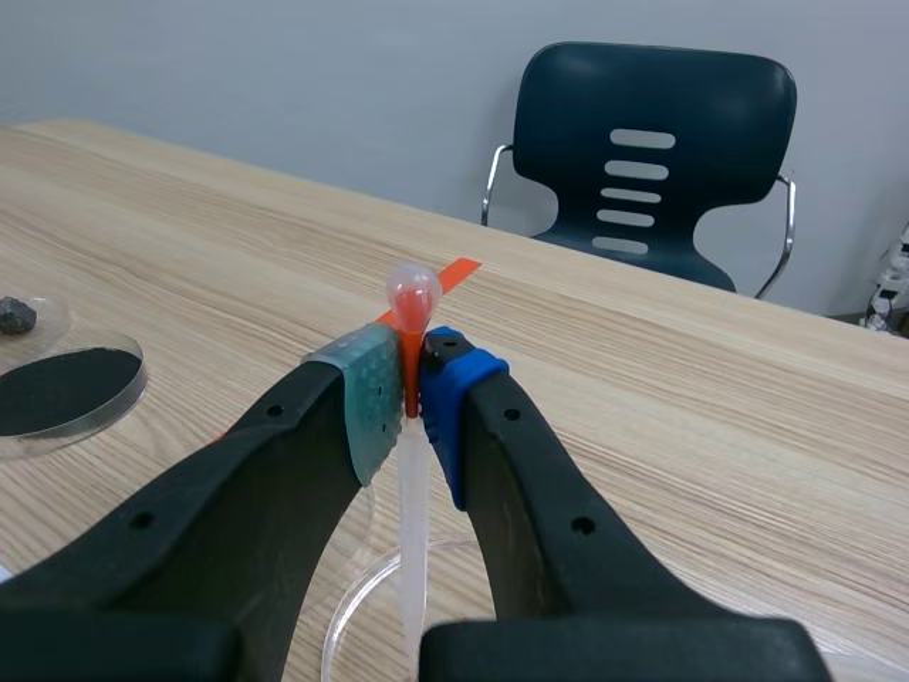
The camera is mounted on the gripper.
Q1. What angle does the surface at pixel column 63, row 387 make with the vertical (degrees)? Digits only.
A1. 89

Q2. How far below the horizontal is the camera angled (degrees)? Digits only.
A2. 36

